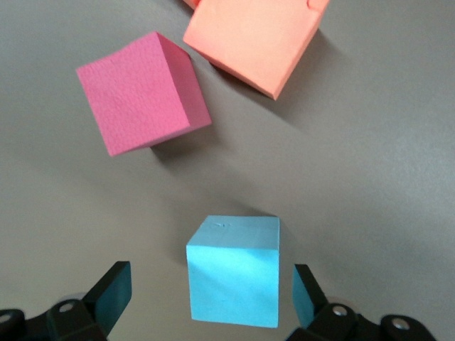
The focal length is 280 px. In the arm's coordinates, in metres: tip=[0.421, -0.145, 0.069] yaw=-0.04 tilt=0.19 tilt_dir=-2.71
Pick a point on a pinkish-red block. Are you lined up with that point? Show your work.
Pinkish-red block: pixel (143, 90)
Going straight down, the gripper lands at: (218, 264)
Gap right in the picture ≈ -0.044 m
Gap up in the picture ≈ 0.111 m
Picture right, in the arm's axes = (cos(yaw), sin(yaw)) = (cos(-0.04), sin(-0.04)) = (0.999, -0.040)
Picture up, in the arm's axes = (-sin(yaw), cos(yaw)) = (0.040, 0.999)
Move = gap right · picture right + gap up · picture up = -0.044 · (0.999, -0.040) + 0.111 · (0.040, 0.999) = (-0.040, 0.113) m
Goal = tip + move = (0.421, -0.145) + (-0.040, 0.113) = (0.381, -0.032) m
Distance to move = √((-0.040)² + 0.113²) = 0.120 m
Lined up (within 0.02 m)? 0.120 ≥ 0.02, so no
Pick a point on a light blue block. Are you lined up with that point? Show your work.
Light blue block: pixel (232, 251)
Going straight down, the gripper lands at: (218, 264)
Gap right in the picture ≈ 0.010 m
Gap up in the picture ≈ 0.010 m
Picture right, in the arm's axes = (cos(yaw), sin(yaw)) = (cos(-0.04), sin(-0.04)) = (0.999, -0.040)
Picture up, in the arm's axes = (-sin(yaw), cos(yaw)) = (0.040, 0.999)
Move = gap right · picture right + gap up · picture up = 0.010 · (0.999, -0.040) + 0.010 · (0.040, 0.999) = (0.010, 0.010) m
Goal = tip + move = (0.421, -0.145) + (0.010, 0.010) = (0.431, -0.135) m
Distance to move = √(0.010² + 0.010²) = 0.014 m
Lined up (within 0.02 m)? 0.014 < 0.02, so yes
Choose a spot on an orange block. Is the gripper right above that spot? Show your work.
Orange block: pixel (257, 39)
Going straight down, the gripper lands at: (218, 264)
Gap right in the picture ≈ 0.026 m
Gap up in the picture ≈ 0.136 m
Picture right, in the arm's axes = (cos(yaw), sin(yaw)) = (cos(-0.04), sin(-0.04)) = (0.999, -0.040)
Picture up, in the arm's axes = (-sin(yaw), cos(yaw)) = (0.040, 0.999)
Move = gap right · picture right + gap up · picture up = 0.026 · (0.999, -0.040) + 0.136 · (0.040, 0.999) = (0.031, 0.135) m
Goal = tip + move = (0.421, -0.145) + (0.031, 0.135) = (0.452, -0.010) m
Distance to move = √(0.031² + 0.135²) = 0.139 m
Lined up (within 0.02 m)? 0.139 ≥ 0.02, so no
